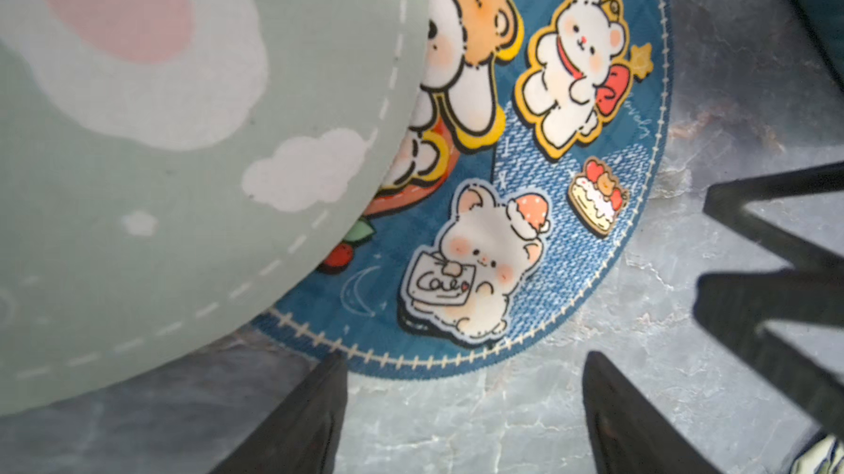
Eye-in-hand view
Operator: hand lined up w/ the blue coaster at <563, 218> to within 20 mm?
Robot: No
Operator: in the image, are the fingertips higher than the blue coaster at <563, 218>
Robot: No.
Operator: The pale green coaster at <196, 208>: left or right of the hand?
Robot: I'd say left.
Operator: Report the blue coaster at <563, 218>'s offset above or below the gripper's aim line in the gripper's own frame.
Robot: Shift 2.2 cm up.
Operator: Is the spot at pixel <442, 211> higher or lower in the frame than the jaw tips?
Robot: In the frame, the spot at pixel <442, 211> appears higher than the jaw tips.
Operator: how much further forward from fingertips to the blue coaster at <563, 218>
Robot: Estimated 4.6 cm.
